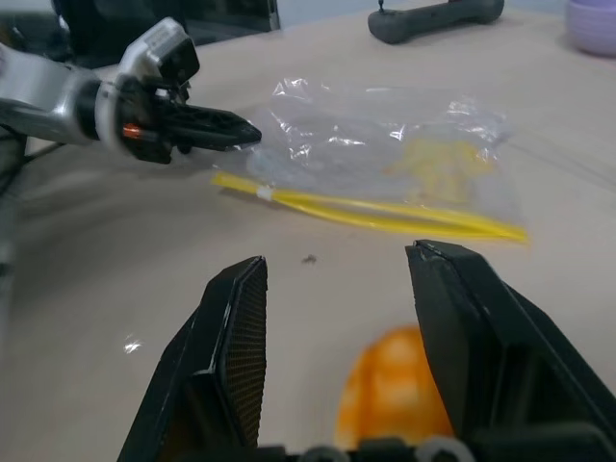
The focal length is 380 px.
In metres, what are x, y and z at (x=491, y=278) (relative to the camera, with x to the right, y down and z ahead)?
(0.035, 0.009, 0.070)

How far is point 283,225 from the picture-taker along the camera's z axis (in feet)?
0.890

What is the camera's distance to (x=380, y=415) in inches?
5.27

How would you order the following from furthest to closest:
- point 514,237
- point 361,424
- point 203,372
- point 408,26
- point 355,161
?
1. point 408,26
2. point 355,161
3. point 514,237
4. point 361,424
5. point 203,372

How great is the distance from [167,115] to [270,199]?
0.112 metres

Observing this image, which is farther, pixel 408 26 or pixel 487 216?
pixel 408 26

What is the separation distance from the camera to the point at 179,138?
31.4 cm

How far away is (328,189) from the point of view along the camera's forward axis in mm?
293

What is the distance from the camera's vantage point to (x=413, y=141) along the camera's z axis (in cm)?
32.3

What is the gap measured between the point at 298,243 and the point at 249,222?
45mm

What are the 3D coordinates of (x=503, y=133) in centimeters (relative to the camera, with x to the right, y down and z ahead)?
(16.9, -8.1, 32.1)

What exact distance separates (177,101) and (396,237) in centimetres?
21.3

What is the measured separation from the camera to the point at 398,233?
0.823ft

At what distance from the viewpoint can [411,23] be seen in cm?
55.1

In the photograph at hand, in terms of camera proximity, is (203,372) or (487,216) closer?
(203,372)

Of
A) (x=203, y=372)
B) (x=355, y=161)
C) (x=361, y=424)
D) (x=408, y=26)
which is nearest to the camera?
(x=203, y=372)

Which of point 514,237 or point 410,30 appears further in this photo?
point 410,30

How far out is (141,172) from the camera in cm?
34.9

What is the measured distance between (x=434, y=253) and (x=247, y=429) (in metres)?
0.052

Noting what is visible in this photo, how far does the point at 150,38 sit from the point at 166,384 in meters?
0.337

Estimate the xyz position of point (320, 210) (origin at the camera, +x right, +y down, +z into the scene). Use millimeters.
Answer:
(11, -14, 275)

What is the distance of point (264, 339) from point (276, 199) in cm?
21.0

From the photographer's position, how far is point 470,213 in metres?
0.253
